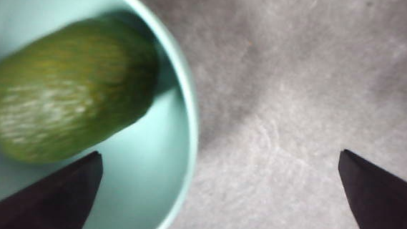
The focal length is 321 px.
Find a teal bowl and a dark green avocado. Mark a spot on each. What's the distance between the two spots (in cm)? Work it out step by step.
Teal bowl: pixel (188, 107), depth ~ 11.2 cm
Dark green avocado: pixel (71, 98), depth ~ 12.1 cm
Offset in the image plane ~ 4.4 cm
Depth offset = 12.1 - 11.2 = 0.9 cm
Straight-line distance = sqrt(offset in the image plane**2 + depth offset**2) = sqrt(4.4**2 + 0.9**2) = 4.5 cm
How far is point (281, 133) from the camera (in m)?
0.165
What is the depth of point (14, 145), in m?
0.125
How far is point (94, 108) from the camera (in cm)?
12.5
